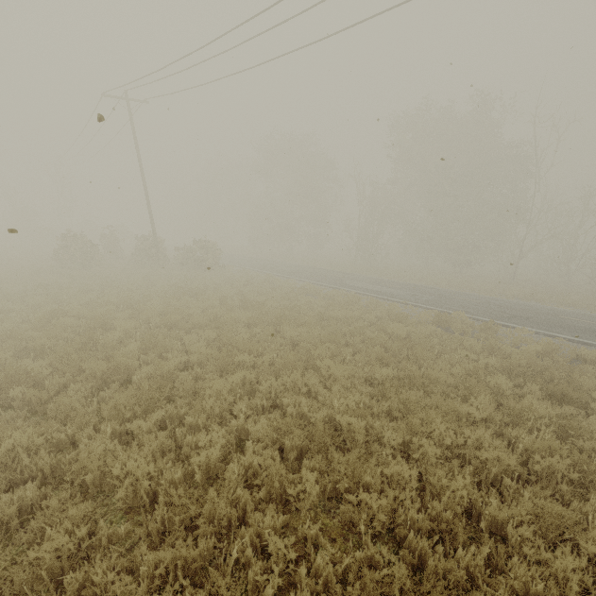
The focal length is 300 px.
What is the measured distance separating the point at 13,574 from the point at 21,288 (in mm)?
15791

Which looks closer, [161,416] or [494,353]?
[161,416]

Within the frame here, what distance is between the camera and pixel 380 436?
18.6 feet

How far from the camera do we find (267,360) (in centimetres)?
796

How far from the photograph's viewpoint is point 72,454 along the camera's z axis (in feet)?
15.3

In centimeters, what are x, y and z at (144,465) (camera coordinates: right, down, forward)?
(-211, 229, 414)

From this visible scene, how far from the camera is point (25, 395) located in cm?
606

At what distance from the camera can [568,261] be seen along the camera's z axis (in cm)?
2725

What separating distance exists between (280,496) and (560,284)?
33963 mm

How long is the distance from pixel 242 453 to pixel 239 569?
2.05 meters

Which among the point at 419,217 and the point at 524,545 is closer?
the point at 524,545

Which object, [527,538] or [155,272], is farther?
[155,272]

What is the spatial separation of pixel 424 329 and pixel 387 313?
2.44m

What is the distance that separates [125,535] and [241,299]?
10.9 metres

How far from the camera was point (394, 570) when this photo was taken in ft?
10.5

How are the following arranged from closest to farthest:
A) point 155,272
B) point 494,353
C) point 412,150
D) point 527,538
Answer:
1. point 527,538
2. point 494,353
3. point 155,272
4. point 412,150

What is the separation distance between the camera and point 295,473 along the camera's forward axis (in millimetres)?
4908

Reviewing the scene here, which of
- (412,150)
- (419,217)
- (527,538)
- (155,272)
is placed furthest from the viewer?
(419,217)

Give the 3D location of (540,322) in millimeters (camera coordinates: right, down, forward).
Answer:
(11018, 1108, 13772)

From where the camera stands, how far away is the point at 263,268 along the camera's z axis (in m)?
27.1

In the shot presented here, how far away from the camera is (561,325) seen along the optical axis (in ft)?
44.1

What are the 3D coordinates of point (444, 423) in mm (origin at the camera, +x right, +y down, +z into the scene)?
(2695, 2309, 5580)

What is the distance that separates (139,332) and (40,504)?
606 centimetres
